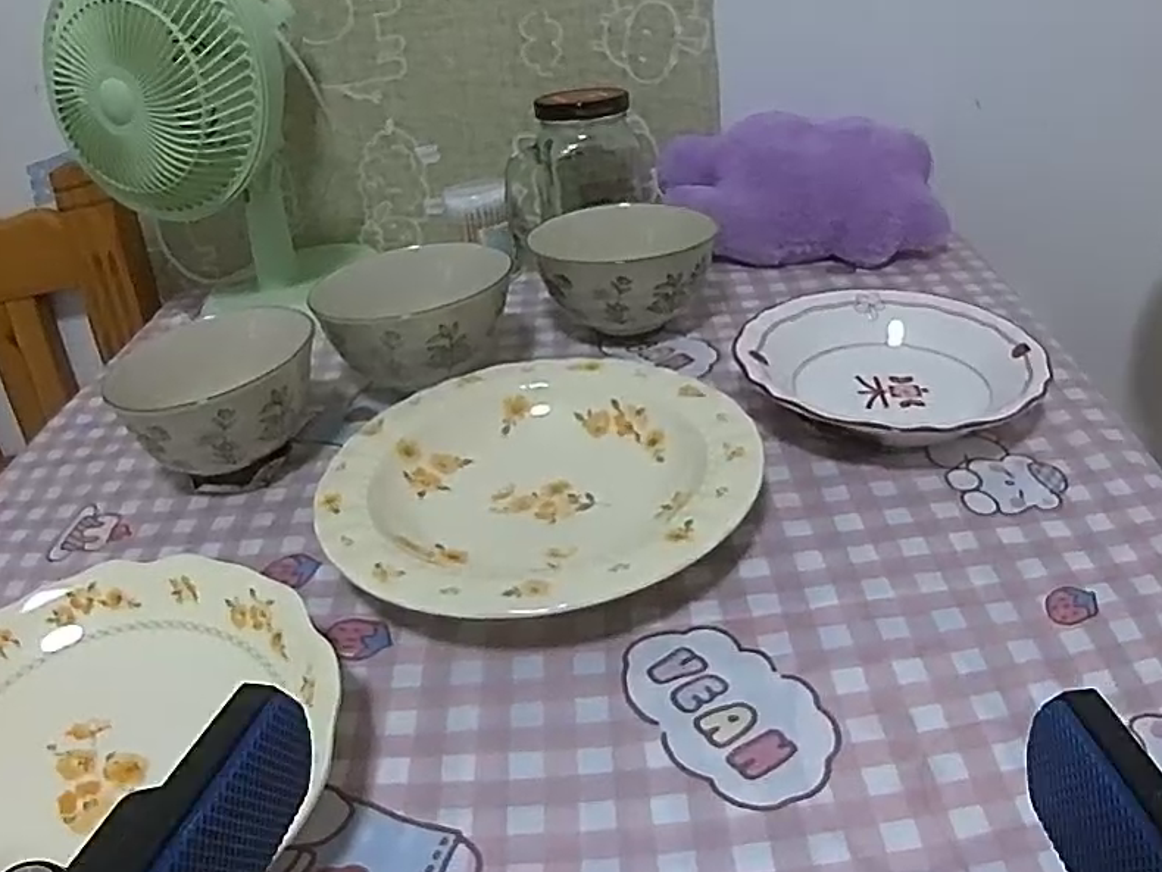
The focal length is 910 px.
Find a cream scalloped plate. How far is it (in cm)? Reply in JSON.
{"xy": [113, 715], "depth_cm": 31.0}
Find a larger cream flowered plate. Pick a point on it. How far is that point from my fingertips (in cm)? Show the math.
Where the fingertips would meet: at (673, 692), depth ≈ 12.9 cm
Larger cream flowered plate: at (540, 487), depth ≈ 44.3 cm
Ahead = object depth − fingertip depth = 44.3 − 12.9 = 31.4 cm
Right of the fingertips ≈ -6.3 cm
Down from the fingertips ≈ -1.5 cm
Straight-line distance = √(ahead² + right² + down²) = √(31.4² + (-6.3)² + (-1.5)²) = 32.1 cm
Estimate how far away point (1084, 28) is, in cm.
69.0
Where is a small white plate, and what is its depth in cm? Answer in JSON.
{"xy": [887, 377], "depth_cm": 52.2}
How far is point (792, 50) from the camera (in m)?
0.708
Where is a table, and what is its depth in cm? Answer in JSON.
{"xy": [895, 685], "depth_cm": 32.6}
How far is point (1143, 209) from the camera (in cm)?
77.7
